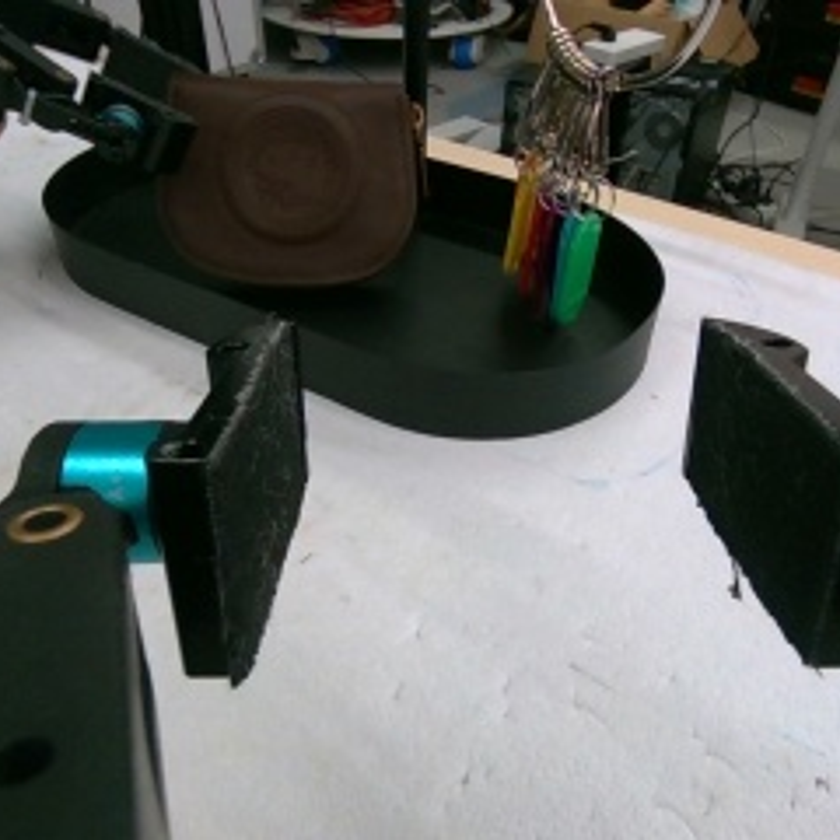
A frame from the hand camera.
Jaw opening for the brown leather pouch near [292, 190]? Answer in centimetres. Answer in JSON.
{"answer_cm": 10.1}

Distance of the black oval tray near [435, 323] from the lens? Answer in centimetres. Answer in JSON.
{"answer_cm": 32.5}

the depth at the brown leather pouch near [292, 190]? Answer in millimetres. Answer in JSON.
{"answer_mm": 307}

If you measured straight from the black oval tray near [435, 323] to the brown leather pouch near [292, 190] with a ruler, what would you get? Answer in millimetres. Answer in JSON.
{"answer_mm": 80}

